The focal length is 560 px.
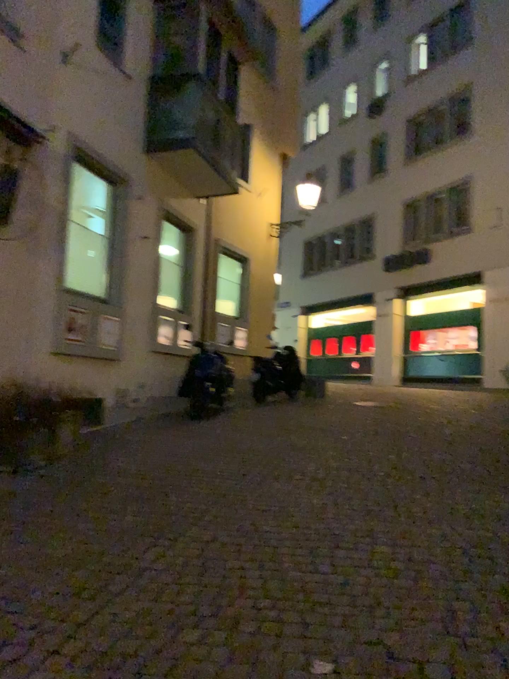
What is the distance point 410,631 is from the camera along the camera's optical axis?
235 centimetres

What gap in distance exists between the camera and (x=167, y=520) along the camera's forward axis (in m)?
3.82

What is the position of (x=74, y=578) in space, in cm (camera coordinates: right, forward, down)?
(-92, 289, 126)

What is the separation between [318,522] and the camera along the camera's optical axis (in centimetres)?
375

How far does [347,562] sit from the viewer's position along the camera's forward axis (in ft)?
10.1

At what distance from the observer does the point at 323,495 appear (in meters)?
4.36

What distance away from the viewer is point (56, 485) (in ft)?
14.6

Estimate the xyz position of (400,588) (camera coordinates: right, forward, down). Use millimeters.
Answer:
(713, 2740, 1245)

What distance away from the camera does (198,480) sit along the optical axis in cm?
486

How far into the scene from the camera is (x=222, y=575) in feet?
9.66

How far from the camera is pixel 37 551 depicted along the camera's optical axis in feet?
10.5

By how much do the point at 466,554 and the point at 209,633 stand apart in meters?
1.59

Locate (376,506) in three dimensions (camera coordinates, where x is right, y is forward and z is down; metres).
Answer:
(0.88, 4.05, 1.25)

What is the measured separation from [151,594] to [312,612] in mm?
792
